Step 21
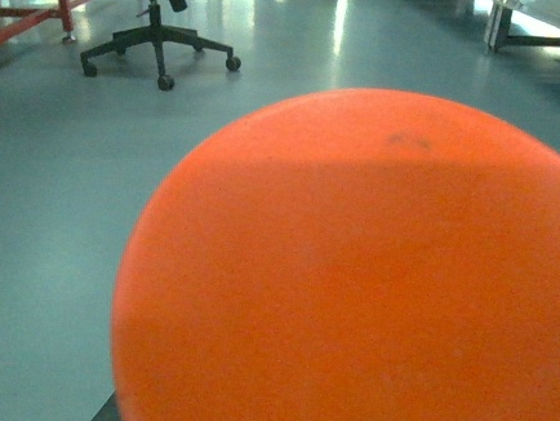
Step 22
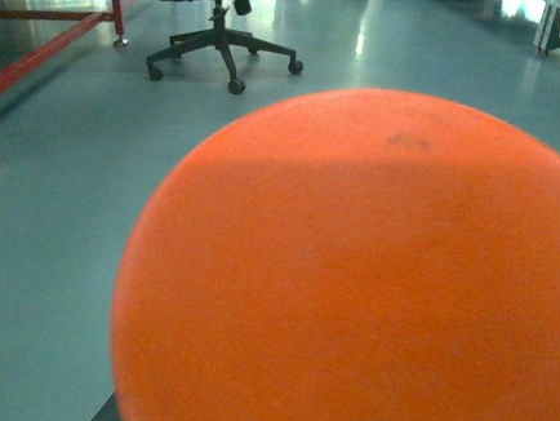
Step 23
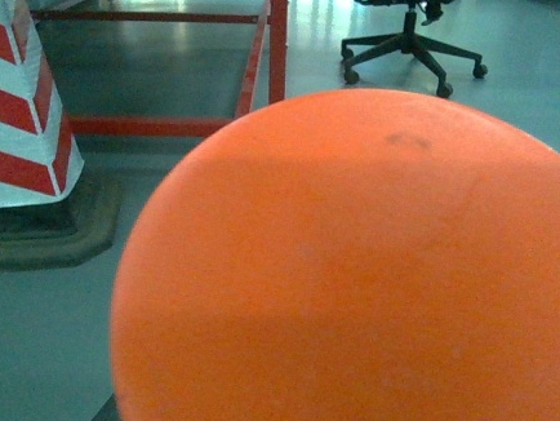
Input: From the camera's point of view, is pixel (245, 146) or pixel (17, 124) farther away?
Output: pixel (17, 124)
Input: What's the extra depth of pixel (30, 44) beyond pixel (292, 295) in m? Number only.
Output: 0.928
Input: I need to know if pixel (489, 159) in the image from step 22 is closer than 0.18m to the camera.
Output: Yep
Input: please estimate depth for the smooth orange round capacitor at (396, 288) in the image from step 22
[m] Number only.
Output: 0.063
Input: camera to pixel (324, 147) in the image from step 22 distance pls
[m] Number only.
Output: 0.076
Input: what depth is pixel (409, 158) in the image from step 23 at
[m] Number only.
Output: 0.079
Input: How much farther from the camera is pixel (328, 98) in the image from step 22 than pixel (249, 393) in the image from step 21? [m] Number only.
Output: 0.022
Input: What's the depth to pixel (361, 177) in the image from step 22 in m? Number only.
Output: 0.072
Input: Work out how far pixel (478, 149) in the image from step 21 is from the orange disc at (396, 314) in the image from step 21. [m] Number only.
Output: 0.031
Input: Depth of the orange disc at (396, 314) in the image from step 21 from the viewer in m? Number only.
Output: 0.066
